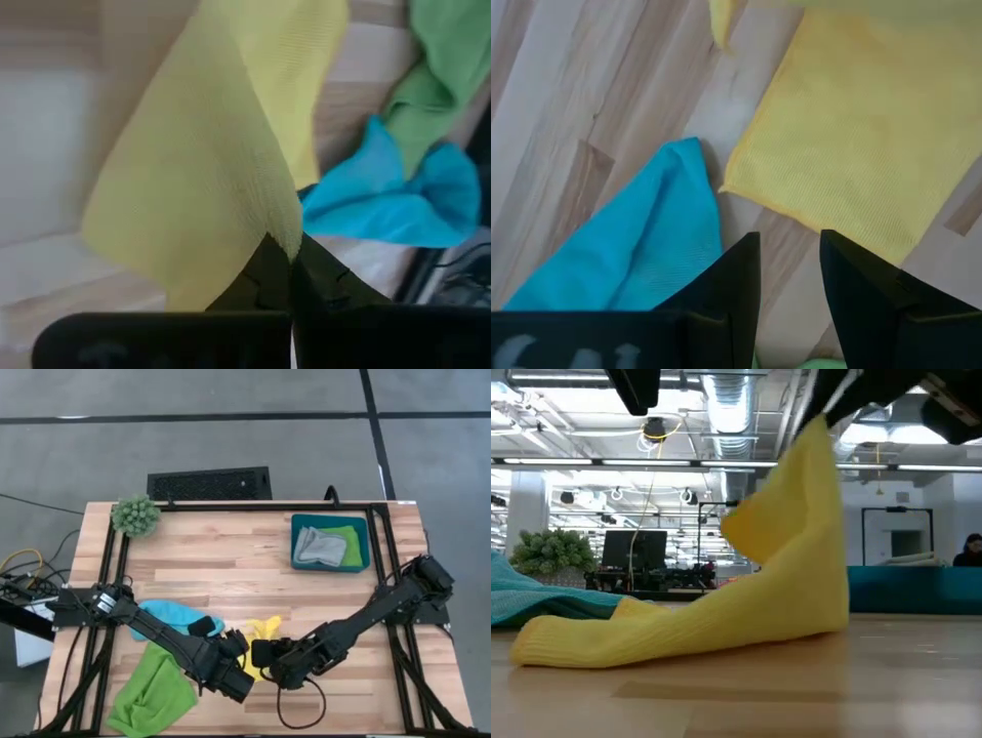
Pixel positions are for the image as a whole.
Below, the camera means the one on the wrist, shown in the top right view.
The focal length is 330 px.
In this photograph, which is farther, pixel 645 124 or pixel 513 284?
pixel 513 284

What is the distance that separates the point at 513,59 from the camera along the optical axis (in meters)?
0.312

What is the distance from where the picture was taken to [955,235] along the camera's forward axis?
221mm

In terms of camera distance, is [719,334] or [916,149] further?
[916,149]

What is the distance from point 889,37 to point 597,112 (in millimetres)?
237

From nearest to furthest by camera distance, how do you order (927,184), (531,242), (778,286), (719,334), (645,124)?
(719,334) < (927,184) < (778,286) < (645,124) < (531,242)

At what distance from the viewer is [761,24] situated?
0.248m

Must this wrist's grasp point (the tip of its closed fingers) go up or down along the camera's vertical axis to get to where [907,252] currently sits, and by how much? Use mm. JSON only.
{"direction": "down", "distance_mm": 27}

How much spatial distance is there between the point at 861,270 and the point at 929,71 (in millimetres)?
194

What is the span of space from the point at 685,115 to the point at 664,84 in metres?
0.031

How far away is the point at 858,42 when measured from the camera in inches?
8.78

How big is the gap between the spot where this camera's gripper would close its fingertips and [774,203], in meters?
0.138

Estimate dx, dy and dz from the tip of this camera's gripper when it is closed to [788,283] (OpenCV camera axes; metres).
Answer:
(0.024, 0.057, 0.149)

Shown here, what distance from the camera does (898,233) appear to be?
221 millimetres

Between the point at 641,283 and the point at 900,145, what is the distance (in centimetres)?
22.1

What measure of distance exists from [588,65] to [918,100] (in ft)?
0.864

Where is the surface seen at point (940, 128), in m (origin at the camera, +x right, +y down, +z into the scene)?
(0.136, -0.037, 0.211)

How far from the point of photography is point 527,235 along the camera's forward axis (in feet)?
1.063

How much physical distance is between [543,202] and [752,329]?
297mm

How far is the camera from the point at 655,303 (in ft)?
0.876

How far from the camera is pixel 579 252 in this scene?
27.9 centimetres

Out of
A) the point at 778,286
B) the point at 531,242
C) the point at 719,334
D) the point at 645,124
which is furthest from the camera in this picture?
the point at 531,242

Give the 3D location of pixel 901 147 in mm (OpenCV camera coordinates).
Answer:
(112, -25, 217)

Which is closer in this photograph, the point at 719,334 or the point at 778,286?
the point at 719,334

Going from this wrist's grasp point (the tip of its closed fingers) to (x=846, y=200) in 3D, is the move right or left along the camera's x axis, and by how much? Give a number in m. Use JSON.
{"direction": "right", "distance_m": 0.060}

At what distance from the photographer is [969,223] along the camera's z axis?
218mm

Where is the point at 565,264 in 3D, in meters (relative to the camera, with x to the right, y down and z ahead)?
(-0.140, 0.065, 0.278)
